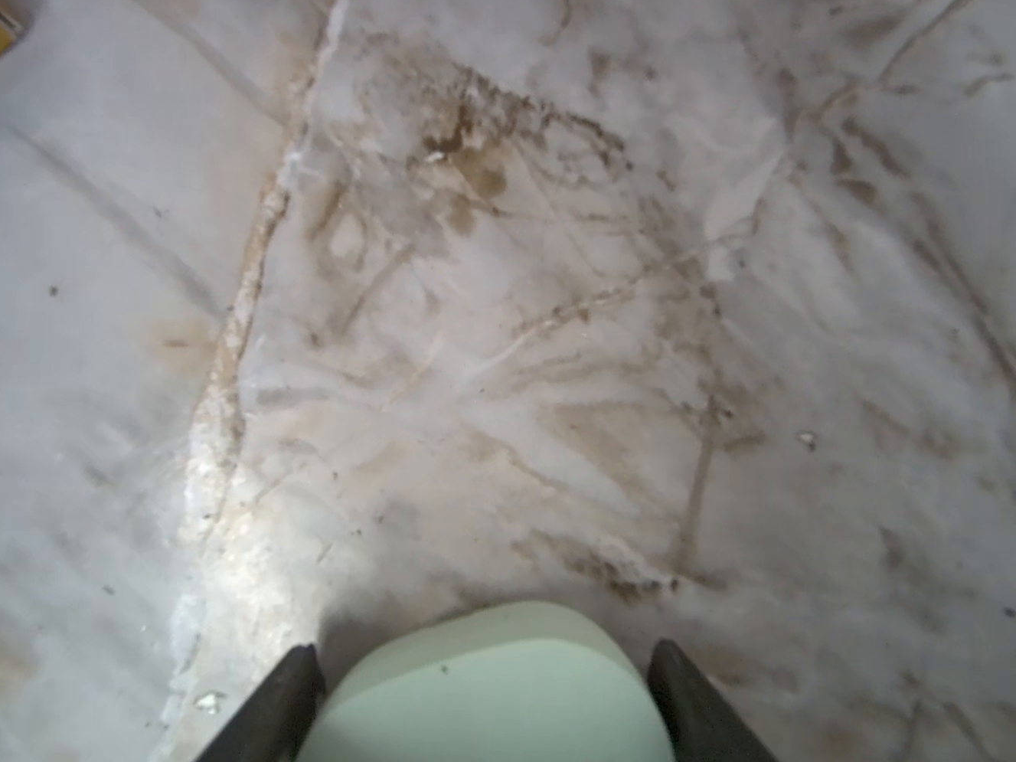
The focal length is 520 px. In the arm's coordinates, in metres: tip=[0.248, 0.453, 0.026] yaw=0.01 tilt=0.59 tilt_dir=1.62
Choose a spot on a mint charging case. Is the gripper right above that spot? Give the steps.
Mint charging case: at (477, 735)
Going straight down, the gripper lands at: (478, 671)
Error right in the image ≈ 0.000 m
Error up in the image ≈ -0.001 m
Image right, in the arm's axes = (cos(yaw), sin(yaw)) = (cos(0.01), sin(0.01)) = (1.000, 0.010)
Image up, in the arm's axes = (-sin(yaw), cos(yaw)) = (-0.010, 1.000)
Move = error right × image right + error up × image up = 0.000 × (1.000, 0.010) + (-0.001) × (-0.010, 1.000) = (0.000, -0.001) m
Goal = tip + move = (0.248, 0.453) + (0.000, -0.001) = (0.248, 0.452) m
Distance to move = √(0.000² + (-0.001)²) = 0.001 m
Lined up (within 0.02 m)? 0.001 < 0.02, so yes
